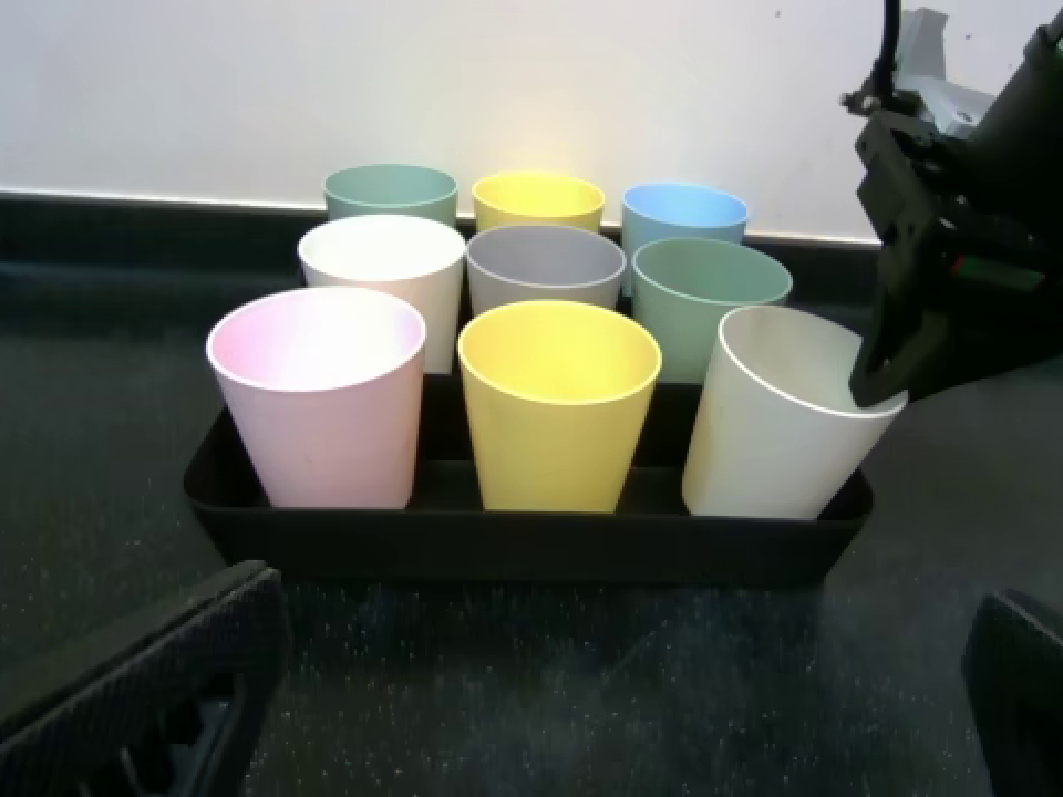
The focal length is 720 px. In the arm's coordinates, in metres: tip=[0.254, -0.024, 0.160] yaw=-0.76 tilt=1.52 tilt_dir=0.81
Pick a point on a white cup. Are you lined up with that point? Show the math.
White cup: at (771, 432)
Spot straight below the gripper: below the picture
Gap right in the picture ≈ 0.059 m
Gap up in the picture ≈ 0.153 m
Picture right, in the arm's axes = (cos(yaw), sin(yaw)) = (cos(-0.76), sin(-0.76)) = (0.725, -0.689)
Picture up, in the arm's axes = (-sin(yaw), cos(yaw)) = (0.689, 0.725)
Move = gap right × picture right + gap up × picture up = 0.059 × (0.725, -0.689) + 0.153 × (0.689, 0.725) = (0.148, 0.070) m
New position = tip + move = (0.254, -0.024) + (0.148, 0.070) = (0.402, 0.046) m
Length of the move = √(0.148² + 0.070²) = 0.164 m
Lined up (within 0.02 m)? 0.164 ≥ 0.02, so no
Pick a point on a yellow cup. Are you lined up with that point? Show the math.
Yellow cup: at (556, 404)
Spot straight below the gripper: below the picture
Gap right in the picture ≈ -0.016 m
Gap up in the picture ≈ 0.140 m
Picture right, in the arm's axes = (cos(yaw), sin(yaw)) = (cos(-0.76), sin(-0.76)) = (0.725, -0.689)
Picture up, in the arm's axes = (-sin(yaw), cos(yaw)) = (0.689, 0.725)
Move = gap right × picture right + gap up × picture up = -0.016 × (0.725, -0.689) + 0.140 × (0.689, 0.725) = (0.085, 0.113) m
New position = tip + move = (0.254, -0.024) + (0.085, 0.113) = (0.339, 0.089) m
Length of the move = √(0.085² + 0.113²) = 0.141 m
Lined up (within 0.02 m)? 0.141 ≥ 0.02, so no
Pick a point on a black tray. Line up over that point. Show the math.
Black tray: at (541, 543)
Spot straight below the gripper: below the picture
Gap right in the picture ≈ -0.018 m
Gap up in the picture ≈ 0.140 m
Picture right, in the arm's axes = (cos(yaw), sin(yaw)) = (cos(-0.76), sin(-0.76)) = (0.725, -0.689)
Picture up, in the arm's axes = (-sin(yaw), cos(yaw)) = (0.689, 0.725)
Move = gap right × picture right + gap up × picture up = -0.018 × (0.725, -0.689) + 0.140 × (0.689, 0.725) = (0.083, 0.114) m
New position = tip + move = (0.254, -0.024) + (0.083, 0.114) = (0.337, 0.090) m
Length of the move = √(0.083² + 0.114²) = 0.141 m
Already lined up (within 0.02 m)? 0.141 ≥ 0.02, so no
